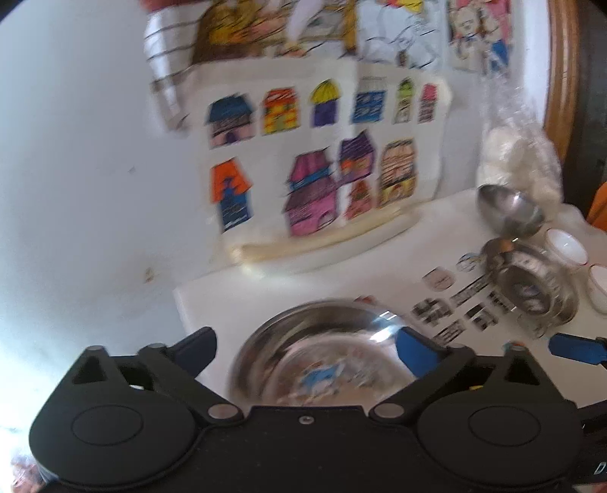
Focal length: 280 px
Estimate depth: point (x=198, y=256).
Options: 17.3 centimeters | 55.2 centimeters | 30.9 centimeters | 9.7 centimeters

30.9 centimeters

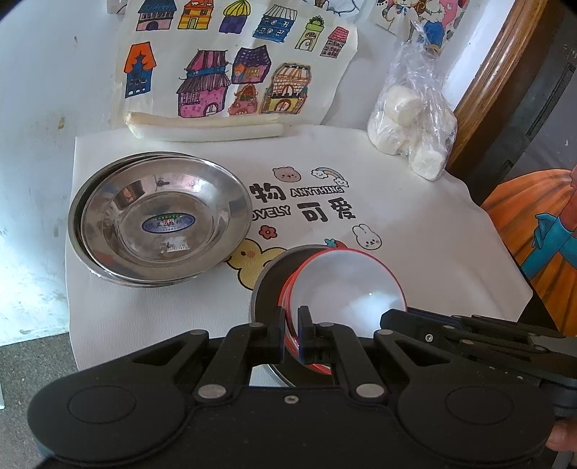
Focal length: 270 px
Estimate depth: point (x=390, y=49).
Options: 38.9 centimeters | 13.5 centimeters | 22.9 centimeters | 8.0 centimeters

38.9 centimeters

